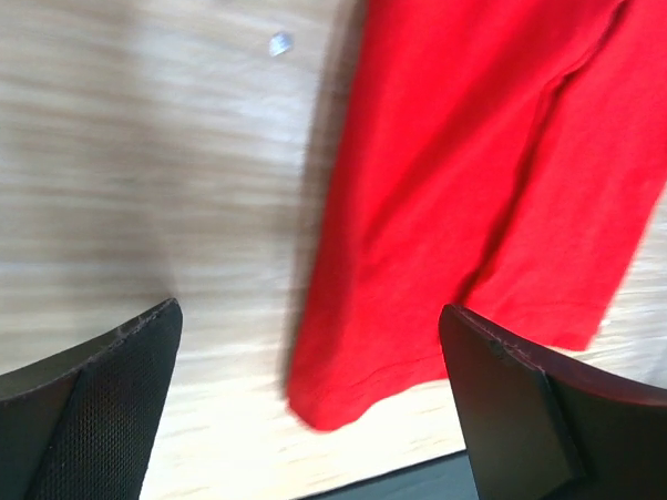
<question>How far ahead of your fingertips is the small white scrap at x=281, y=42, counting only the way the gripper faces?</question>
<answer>0.05 meters</answer>
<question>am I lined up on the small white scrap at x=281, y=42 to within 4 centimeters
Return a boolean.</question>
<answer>false</answer>
